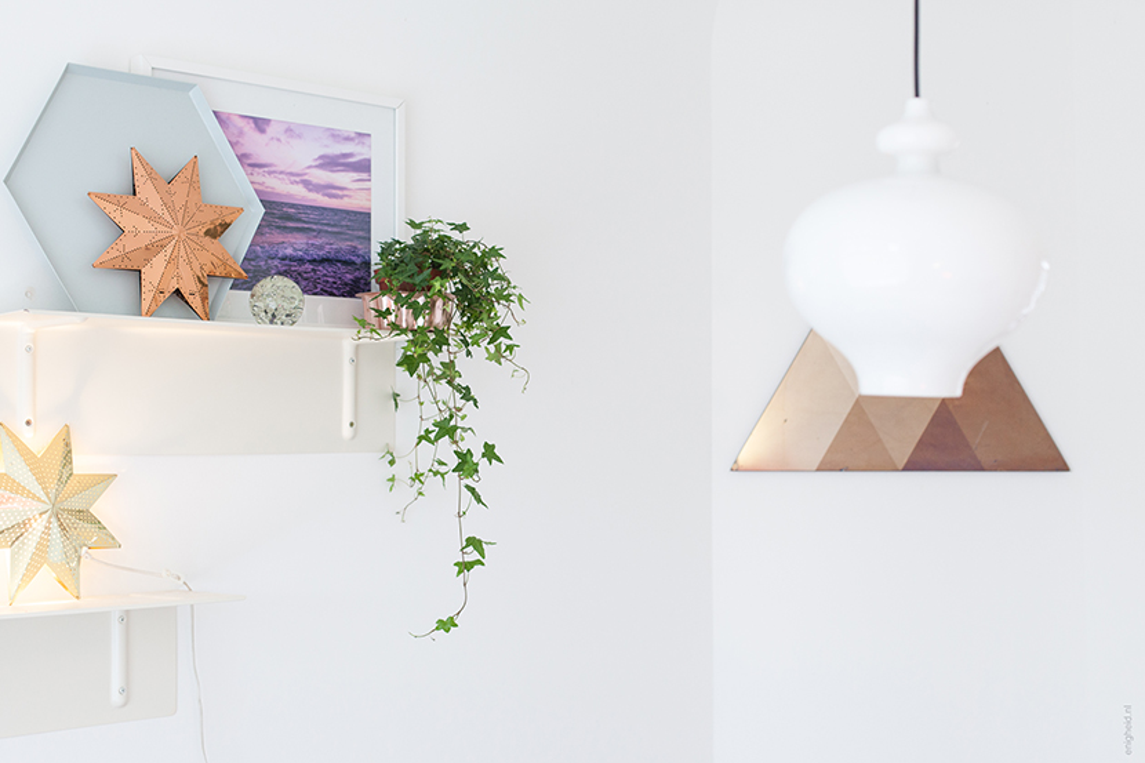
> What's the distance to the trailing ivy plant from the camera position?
2.21 m.
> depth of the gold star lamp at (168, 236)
1.97 m.
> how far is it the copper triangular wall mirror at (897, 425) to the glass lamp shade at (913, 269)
1.45 m.
